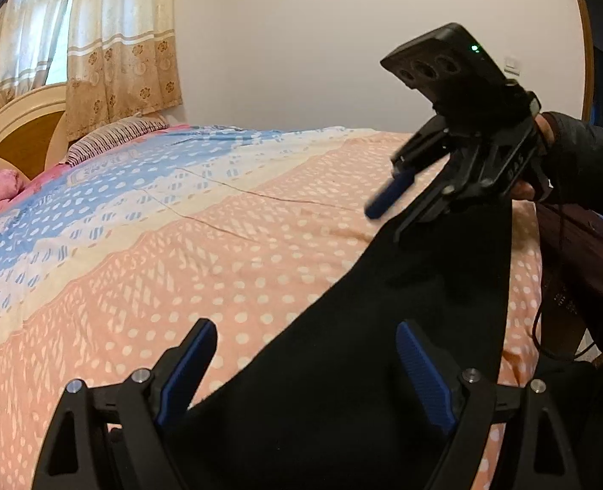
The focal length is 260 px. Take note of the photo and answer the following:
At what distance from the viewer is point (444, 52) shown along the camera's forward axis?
114 mm

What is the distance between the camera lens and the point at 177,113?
1582 millimetres

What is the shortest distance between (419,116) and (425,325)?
1.290 metres

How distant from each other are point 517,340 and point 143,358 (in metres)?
0.306

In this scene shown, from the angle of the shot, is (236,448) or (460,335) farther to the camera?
(460,335)

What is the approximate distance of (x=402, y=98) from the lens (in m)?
1.106

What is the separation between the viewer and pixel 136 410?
5.1 centimetres

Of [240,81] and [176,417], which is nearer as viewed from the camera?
[176,417]

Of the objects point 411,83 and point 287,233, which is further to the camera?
point 287,233

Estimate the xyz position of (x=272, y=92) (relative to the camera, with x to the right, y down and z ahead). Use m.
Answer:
(-0.201, -1.031, 1.538)

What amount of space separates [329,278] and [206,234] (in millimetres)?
160

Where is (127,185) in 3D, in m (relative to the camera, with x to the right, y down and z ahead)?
(-0.391, -0.137, 0.482)

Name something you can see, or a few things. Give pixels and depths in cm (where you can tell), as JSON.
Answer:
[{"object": "bed", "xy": [184, 259], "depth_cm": 25.5}, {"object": "striped pillow", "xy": [113, 140], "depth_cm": 102.4}, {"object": "wooden headboard", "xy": [18, 131]}]

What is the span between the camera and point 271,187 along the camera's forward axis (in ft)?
1.324

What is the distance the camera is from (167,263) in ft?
0.825

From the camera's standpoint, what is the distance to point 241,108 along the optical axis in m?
1.746

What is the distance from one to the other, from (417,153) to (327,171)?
247 mm

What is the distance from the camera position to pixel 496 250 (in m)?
0.220
